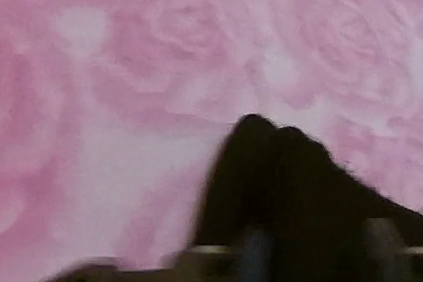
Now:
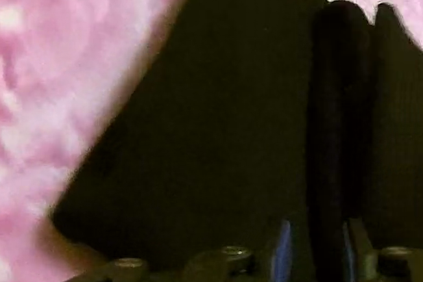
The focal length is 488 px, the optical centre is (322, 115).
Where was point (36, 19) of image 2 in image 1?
out of view
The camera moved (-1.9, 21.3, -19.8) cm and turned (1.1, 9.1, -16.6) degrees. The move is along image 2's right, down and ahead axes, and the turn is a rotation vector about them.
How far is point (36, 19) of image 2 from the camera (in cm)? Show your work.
In image 1: out of view, so can't triangulate
Estimated depth ≈ 16.9 cm
